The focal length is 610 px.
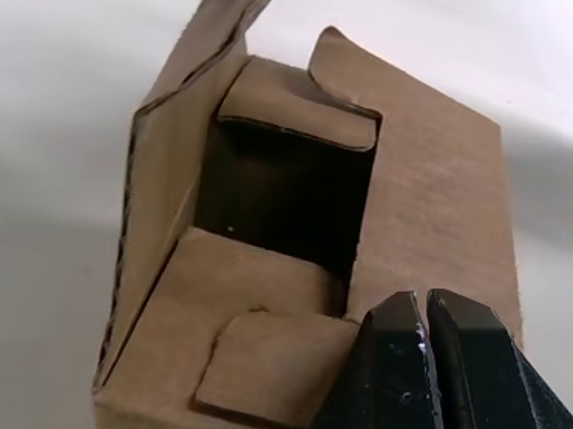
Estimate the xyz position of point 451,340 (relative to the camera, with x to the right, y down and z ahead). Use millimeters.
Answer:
(21, 16, 73)

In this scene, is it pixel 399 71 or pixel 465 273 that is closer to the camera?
pixel 465 273

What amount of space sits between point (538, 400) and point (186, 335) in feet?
0.172

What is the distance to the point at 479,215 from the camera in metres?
0.128

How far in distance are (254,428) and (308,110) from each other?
7.5 centimetres

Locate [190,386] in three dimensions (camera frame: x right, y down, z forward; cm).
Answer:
(-1.4, 2.5, 8.9)

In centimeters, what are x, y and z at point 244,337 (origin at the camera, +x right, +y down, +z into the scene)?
(-0.6, 1.9, 9.4)

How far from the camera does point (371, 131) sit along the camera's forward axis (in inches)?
5.43

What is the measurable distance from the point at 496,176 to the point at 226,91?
0.064m

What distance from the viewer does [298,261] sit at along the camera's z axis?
111 millimetres

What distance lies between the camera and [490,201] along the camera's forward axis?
132 millimetres

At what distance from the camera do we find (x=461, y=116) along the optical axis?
151 millimetres

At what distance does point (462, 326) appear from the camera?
0.244ft

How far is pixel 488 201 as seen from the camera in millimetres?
132

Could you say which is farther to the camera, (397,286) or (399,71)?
(399,71)

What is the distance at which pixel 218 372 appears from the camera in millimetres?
89

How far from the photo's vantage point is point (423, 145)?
0.455 feet

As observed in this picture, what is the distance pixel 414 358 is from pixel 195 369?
36 millimetres

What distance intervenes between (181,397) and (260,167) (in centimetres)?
6.6

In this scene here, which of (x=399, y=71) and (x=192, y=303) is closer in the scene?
(x=192, y=303)

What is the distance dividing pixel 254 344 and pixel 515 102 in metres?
0.259
